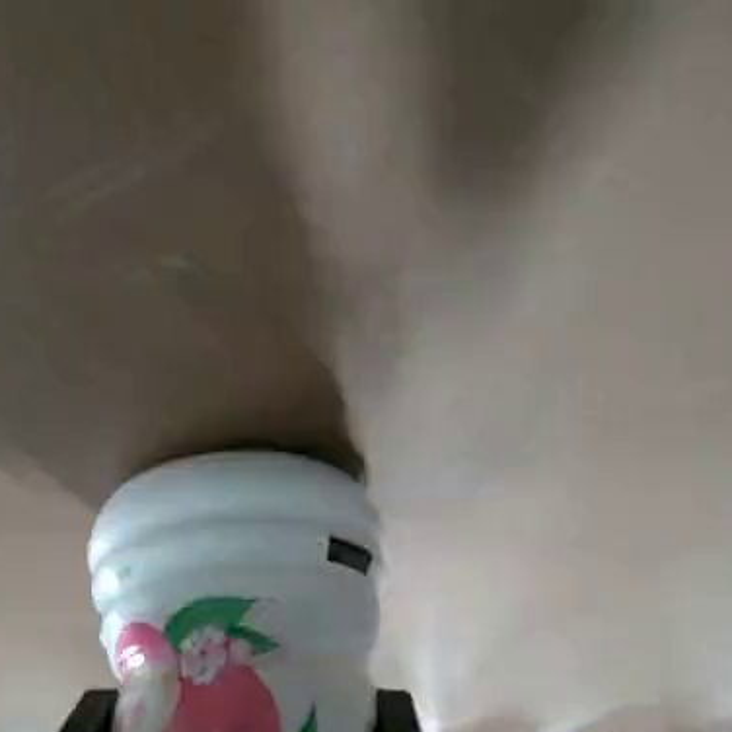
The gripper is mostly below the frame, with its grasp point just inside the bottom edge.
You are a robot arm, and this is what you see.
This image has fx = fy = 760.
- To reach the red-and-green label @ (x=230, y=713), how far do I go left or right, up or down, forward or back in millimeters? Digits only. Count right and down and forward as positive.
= [-1, -17, -33]
